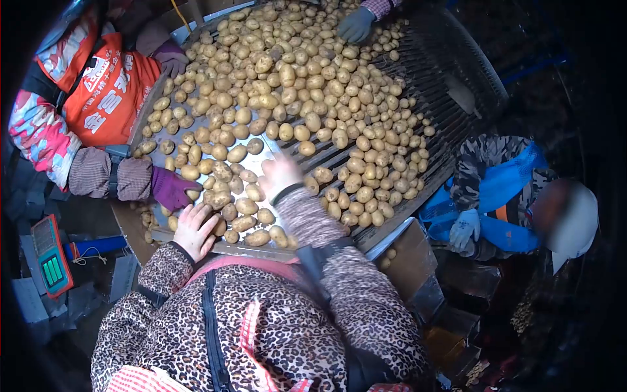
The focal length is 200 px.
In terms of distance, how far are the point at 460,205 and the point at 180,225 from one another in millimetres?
799

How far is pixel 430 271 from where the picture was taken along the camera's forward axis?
59.7 cm

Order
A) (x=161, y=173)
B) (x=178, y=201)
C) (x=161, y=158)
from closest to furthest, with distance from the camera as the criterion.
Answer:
(x=161, y=173), (x=178, y=201), (x=161, y=158)

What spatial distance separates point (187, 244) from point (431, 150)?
85.8 cm

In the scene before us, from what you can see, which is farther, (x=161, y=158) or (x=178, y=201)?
(x=161, y=158)

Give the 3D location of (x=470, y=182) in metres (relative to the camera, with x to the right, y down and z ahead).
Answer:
(0.512, -0.050, 0.482)

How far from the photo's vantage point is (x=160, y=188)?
38.1 centimetres

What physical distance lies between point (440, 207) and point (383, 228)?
0.331 m

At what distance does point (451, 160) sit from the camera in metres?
0.682

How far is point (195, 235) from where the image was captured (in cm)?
39.1

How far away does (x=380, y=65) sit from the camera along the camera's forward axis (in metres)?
0.632

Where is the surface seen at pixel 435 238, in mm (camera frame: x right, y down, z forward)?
(547, 170, 734)

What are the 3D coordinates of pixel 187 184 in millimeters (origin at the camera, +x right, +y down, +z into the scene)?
(-298, -34, 429)

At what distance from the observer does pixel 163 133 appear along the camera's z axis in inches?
18.48

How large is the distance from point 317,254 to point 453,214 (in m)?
0.607

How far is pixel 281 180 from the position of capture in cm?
42.2

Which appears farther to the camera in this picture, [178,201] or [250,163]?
[250,163]

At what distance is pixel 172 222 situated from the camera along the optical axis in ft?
1.438

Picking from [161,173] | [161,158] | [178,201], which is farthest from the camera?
[161,158]

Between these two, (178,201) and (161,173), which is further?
(178,201)

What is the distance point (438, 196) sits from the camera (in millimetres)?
672

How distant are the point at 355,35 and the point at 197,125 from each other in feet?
1.921

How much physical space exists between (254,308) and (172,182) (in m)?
0.376
